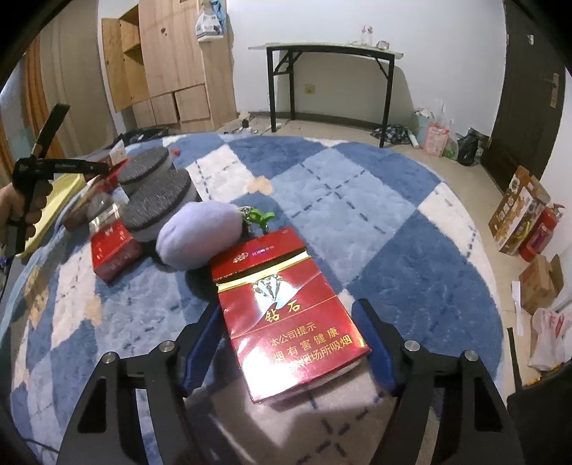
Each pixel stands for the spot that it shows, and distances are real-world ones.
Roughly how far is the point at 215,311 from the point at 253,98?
88.02 inches

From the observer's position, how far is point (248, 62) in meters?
1.542

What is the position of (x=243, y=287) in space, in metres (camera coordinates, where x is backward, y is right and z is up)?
(-0.109, -0.023, -0.022)

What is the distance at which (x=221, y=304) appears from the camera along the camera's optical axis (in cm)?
10.3

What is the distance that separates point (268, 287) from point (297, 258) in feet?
0.076

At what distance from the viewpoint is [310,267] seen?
11.5 centimetres

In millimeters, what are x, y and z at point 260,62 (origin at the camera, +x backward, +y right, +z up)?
(-1535, -257, 1634)

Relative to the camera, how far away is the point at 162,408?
0.142ft

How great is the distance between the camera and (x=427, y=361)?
2.40 inches

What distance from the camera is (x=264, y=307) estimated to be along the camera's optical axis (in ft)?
0.329

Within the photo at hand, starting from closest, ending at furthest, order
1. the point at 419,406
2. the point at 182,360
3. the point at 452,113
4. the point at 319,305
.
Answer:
the point at 419,406 → the point at 182,360 → the point at 319,305 → the point at 452,113

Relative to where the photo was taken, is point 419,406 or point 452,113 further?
point 452,113

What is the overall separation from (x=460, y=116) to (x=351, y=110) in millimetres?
1005

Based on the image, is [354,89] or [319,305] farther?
[354,89]

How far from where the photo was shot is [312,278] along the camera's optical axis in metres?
0.110

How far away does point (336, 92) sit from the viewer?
1.578 meters

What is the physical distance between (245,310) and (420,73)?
6.821ft

